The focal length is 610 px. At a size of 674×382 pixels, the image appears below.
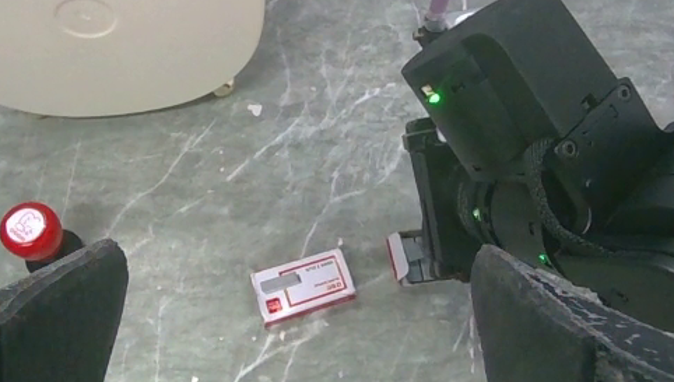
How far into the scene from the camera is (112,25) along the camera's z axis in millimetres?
384

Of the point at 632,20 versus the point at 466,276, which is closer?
the point at 466,276

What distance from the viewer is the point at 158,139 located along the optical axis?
19.24 inches

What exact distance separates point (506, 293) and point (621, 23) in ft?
1.793

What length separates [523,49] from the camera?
0.222 metres

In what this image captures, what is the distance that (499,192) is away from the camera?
11.11 inches

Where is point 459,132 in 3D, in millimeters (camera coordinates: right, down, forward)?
(51, -25, 255)

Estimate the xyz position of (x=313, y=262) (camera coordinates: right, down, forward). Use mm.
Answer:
(-17, 51, 437)

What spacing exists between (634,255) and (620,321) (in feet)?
0.380

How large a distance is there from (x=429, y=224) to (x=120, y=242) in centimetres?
23.5

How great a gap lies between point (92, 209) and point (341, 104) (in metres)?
0.219

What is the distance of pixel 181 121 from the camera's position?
0.498 m

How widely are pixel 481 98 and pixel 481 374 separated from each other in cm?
25.6

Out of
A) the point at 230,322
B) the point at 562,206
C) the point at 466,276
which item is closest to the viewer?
the point at 562,206

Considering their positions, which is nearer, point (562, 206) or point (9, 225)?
point (562, 206)

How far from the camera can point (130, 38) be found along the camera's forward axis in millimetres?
396

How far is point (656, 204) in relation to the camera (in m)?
0.197

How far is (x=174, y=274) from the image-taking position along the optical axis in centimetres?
44.2

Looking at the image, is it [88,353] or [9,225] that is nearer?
[88,353]

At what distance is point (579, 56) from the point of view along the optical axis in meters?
0.230

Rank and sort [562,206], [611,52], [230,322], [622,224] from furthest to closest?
[611,52], [230,322], [562,206], [622,224]

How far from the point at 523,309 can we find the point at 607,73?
15.5cm

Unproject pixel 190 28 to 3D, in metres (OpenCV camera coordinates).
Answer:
(-0.098, -0.108, 0.399)
